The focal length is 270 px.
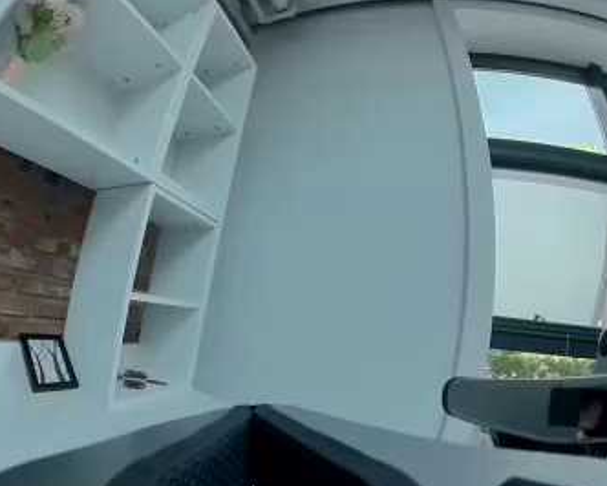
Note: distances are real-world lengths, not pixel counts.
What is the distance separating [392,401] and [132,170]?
1003 mm

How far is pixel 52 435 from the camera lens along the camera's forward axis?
0.907 feet

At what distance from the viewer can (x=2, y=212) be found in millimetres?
422

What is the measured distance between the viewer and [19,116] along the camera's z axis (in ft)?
0.946

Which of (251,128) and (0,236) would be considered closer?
(0,236)

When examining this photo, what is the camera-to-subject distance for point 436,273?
927 mm

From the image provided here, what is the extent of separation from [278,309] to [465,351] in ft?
2.181

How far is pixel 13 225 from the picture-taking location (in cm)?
44.9

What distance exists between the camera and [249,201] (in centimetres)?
120.4

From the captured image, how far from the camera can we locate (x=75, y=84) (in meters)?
0.515

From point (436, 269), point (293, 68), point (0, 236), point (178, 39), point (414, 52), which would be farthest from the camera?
point (293, 68)

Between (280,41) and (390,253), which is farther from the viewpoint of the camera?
(280,41)

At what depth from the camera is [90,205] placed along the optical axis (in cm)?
66.7

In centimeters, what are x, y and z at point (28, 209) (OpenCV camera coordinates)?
(-67.7, -10.7, 48.5)

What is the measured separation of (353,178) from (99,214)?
2.953 ft

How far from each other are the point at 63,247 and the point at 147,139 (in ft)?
1.281

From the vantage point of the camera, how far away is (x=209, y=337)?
107.0 centimetres

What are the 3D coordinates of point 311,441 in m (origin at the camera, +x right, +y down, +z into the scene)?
(0.005, 0.060, 0.073)

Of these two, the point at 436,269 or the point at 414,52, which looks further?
the point at 414,52

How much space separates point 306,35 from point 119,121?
50.24 inches

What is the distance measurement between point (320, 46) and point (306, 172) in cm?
79.7

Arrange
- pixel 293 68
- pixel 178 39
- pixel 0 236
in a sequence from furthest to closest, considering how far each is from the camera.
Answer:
pixel 293 68 > pixel 178 39 > pixel 0 236

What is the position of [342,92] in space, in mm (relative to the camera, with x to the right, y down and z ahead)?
(199, -700, 1241)
